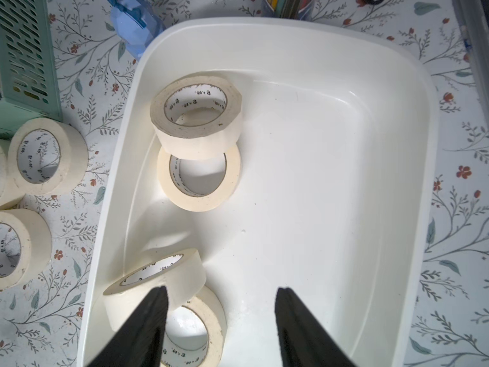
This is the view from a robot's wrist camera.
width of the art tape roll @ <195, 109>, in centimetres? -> 11.3 cm
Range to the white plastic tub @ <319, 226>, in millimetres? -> 304 mm
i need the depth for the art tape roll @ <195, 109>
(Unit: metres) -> 0.313 m
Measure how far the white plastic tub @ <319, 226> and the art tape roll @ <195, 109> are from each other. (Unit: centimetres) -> 23.6 cm
